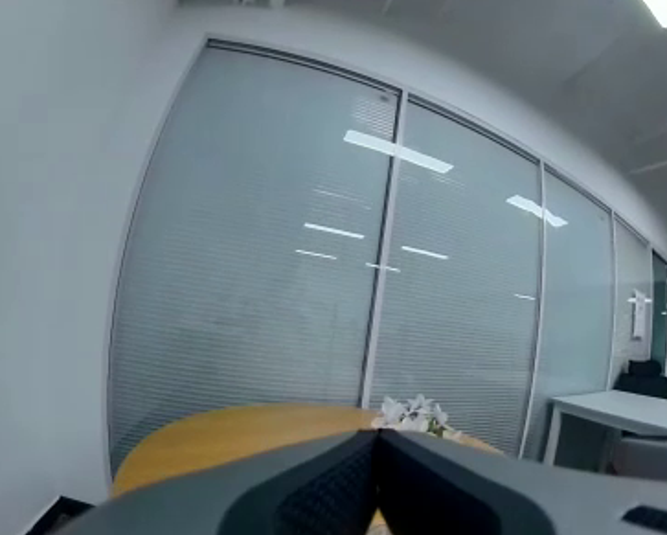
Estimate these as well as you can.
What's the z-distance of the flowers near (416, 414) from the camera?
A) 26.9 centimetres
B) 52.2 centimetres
B)
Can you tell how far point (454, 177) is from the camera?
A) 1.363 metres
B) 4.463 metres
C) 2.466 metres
A)
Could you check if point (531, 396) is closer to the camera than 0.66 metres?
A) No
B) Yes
A)
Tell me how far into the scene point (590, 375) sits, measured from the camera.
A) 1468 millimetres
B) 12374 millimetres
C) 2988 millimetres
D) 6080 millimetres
A)
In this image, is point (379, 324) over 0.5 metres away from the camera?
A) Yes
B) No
A)
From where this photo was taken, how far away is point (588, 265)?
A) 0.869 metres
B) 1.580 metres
B)
